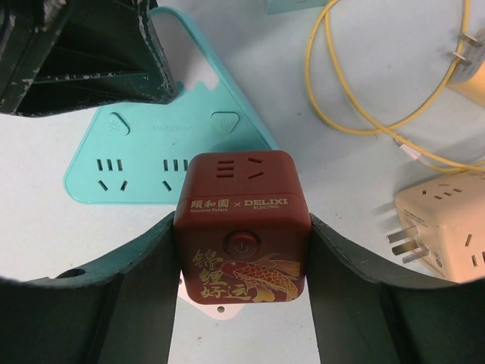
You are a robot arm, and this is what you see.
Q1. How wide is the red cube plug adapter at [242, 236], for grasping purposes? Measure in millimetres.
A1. The red cube plug adapter at [242, 236]: about 53 millimetres.

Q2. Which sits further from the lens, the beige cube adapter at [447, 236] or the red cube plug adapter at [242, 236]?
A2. My answer is the beige cube adapter.

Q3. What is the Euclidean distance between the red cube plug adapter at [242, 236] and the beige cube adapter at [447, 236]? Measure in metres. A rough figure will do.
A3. roughly 0.13 metres

